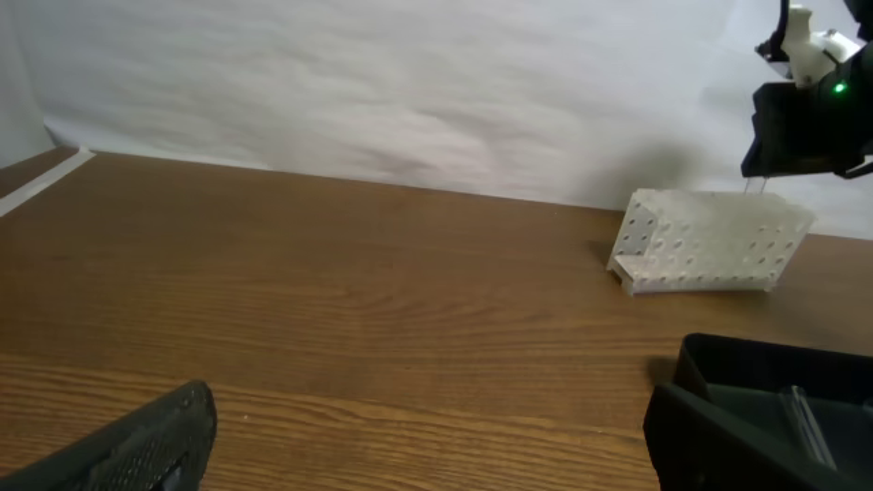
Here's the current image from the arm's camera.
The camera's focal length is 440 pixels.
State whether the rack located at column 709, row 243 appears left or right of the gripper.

right

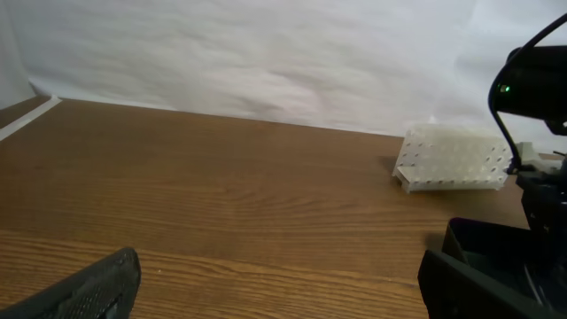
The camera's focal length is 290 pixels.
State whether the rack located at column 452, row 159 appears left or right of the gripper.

right

